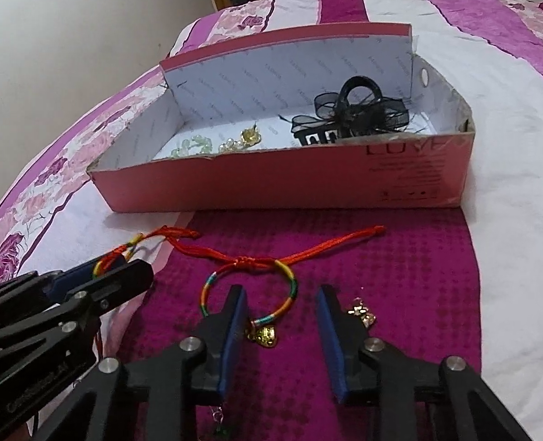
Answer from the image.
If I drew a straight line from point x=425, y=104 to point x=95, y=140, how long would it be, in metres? Around 0.479 metres.
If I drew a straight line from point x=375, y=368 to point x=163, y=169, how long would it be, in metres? Around 0.152 metres.
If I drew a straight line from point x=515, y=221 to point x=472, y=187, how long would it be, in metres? Around 0.038 metres.
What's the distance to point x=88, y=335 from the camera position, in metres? Maybe 0.084 metres.
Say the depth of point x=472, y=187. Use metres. Close to 0.143 metres.
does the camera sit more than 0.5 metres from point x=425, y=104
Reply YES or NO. NO.
